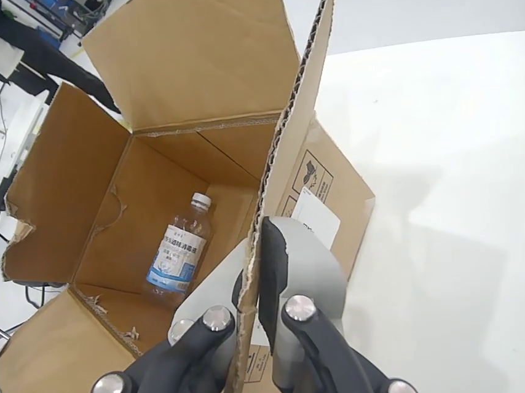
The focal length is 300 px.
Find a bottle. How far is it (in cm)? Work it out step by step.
Position in the image: (171, 273)
Edges: (162, 240), (200, 256)
Span in pixels = sqrt((200 - 162)^2 + (256 - 240)^2) = 41 px
True span ≈ 5.6 cm
Depth = focal length * true span / span in pixels = 300 * 5.6 / 41 = 41.0 cm
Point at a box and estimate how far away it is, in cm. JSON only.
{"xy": [201, 129], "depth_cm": 29.6}
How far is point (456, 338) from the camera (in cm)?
25.7
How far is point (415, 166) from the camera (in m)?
0.325
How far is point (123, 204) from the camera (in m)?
0.374
